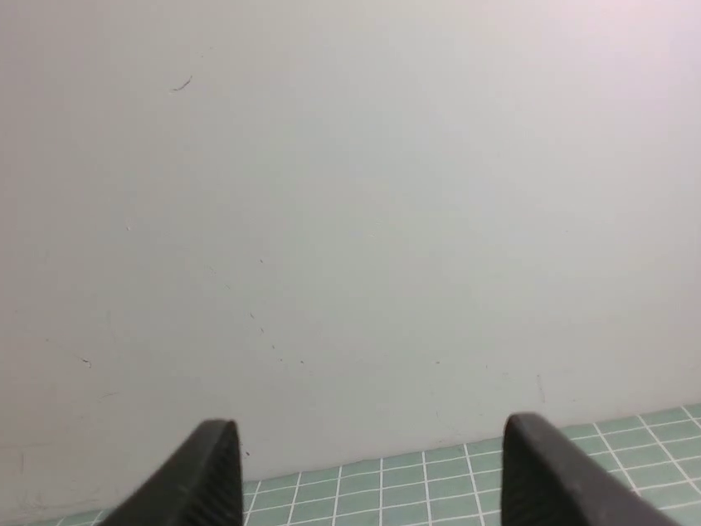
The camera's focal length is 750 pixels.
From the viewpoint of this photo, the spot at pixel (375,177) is 31.2 inches away.
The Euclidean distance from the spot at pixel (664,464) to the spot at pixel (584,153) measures 12.2 inches.
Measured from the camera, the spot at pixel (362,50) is 29.9 inches away.
